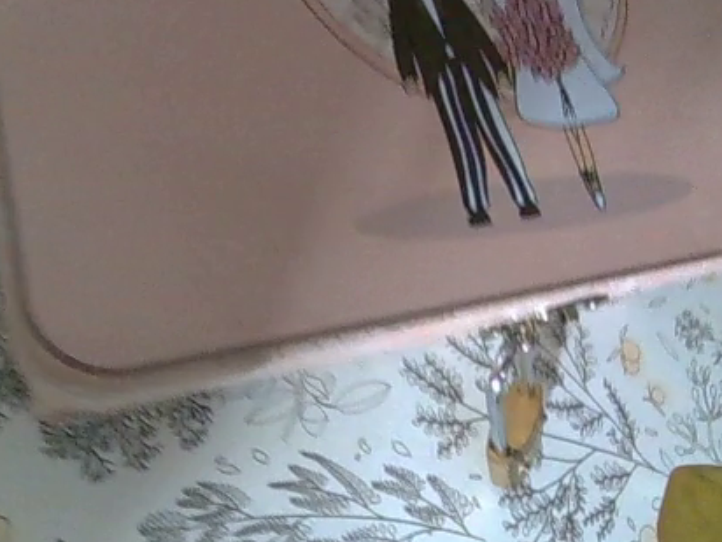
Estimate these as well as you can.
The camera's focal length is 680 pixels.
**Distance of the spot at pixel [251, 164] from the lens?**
~0.129 m.

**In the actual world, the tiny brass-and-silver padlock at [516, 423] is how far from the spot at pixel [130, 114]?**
~0.177 m.

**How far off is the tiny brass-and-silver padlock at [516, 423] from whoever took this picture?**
~0.246 m.

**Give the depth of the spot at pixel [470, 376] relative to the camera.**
~0.243 m.

